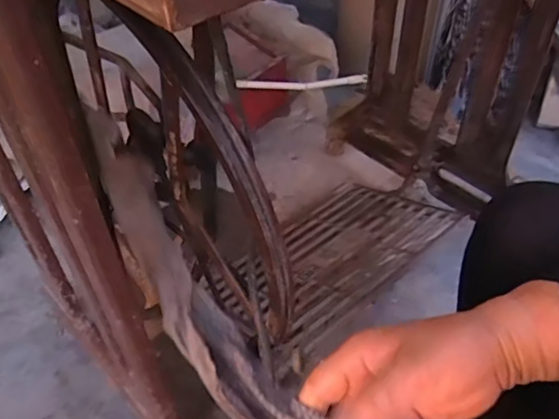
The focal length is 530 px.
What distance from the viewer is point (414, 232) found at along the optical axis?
721mm

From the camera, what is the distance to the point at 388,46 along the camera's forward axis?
736mm

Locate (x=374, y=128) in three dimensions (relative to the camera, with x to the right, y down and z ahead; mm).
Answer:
(152, -130, 848)

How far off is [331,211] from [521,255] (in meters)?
0.394

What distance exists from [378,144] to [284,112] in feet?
0.730

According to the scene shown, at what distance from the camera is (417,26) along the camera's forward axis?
0.708 metres

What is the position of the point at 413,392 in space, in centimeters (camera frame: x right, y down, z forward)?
(7.1, 9.7, 28.1)

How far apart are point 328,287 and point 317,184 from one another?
31.2 cm

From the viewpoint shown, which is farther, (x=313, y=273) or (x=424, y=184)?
(x=424, y=184)

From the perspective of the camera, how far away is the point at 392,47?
726 mm

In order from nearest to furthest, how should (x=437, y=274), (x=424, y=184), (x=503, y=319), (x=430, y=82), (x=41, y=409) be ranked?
(x=503, y=319) → (x=41, y=409) → (x=437, y=274) → (x=424, y=184) → (x=430, y=82)

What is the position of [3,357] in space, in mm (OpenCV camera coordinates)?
(-346, 186, 686)

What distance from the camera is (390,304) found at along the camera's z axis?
74.6cm

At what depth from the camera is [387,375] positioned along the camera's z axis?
0.281 m

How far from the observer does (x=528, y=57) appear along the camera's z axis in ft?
1.960

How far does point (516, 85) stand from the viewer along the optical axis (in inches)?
24.96

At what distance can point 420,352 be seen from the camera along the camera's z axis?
290mm

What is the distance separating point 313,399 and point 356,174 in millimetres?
632

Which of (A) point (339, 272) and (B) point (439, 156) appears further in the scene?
(B) point (439, 156)

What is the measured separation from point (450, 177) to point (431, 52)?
13.30 inches

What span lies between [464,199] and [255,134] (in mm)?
423

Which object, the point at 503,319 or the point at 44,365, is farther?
the point at 44,365

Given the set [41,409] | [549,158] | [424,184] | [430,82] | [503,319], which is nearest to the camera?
[503,319]
